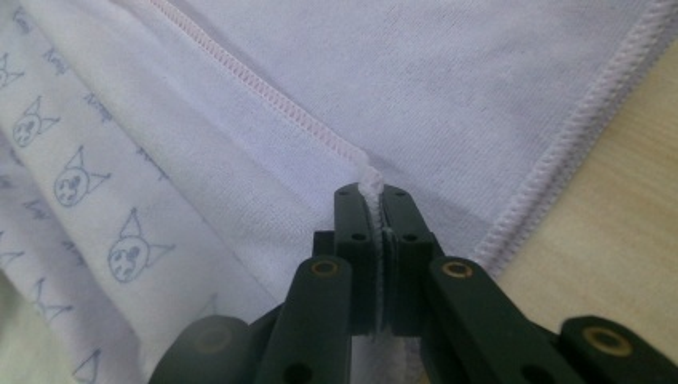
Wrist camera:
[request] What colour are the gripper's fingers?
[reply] Black
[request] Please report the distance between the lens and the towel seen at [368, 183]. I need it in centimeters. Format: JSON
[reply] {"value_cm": 10.8}
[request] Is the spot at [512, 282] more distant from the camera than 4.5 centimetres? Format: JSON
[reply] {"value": true}
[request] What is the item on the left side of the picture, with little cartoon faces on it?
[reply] A printed piece of fabric
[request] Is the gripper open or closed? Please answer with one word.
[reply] Closed
